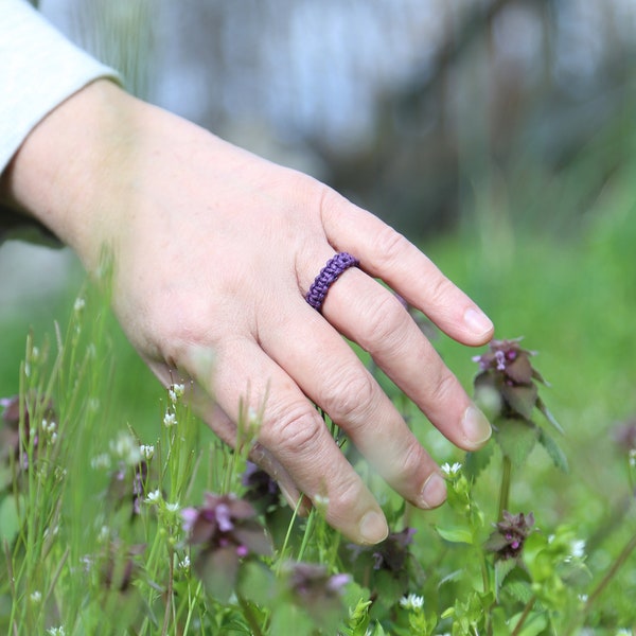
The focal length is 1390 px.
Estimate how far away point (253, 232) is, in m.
0.42
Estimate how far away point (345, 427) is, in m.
0.41
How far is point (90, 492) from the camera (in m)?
0.33
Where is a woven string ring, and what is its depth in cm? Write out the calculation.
Location: (329, 278)
Opposite edges: (310, 303), (349, 253)
Span in the image = sqrt((349 - 310)**2 + (303 - 253)**2) = 63 px
Actual span ~ 1.9 cm
Depth = focal length * actual span / span in the image = 1390 * 1.9 / 63 = 41.9 cm
